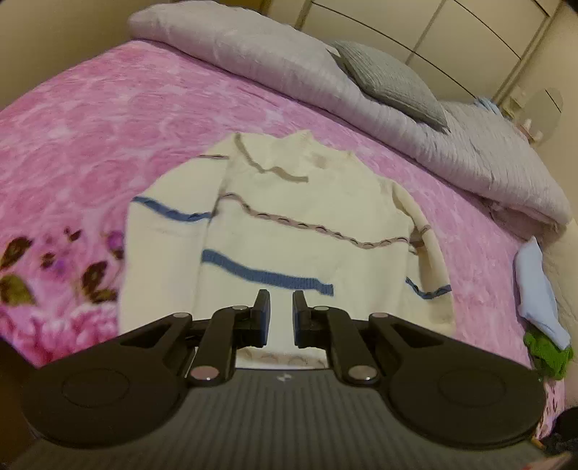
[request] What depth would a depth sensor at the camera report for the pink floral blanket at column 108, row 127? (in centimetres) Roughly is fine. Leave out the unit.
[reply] 44
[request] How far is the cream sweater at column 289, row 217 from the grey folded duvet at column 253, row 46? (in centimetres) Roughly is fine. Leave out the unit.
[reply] 59
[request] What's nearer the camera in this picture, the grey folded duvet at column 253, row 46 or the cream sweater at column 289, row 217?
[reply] cream sweater
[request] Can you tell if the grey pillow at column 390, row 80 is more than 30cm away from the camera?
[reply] Yes
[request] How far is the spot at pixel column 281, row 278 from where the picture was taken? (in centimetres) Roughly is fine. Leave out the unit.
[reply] 37
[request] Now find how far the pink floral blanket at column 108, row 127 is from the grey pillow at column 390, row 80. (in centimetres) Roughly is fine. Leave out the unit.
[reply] 82
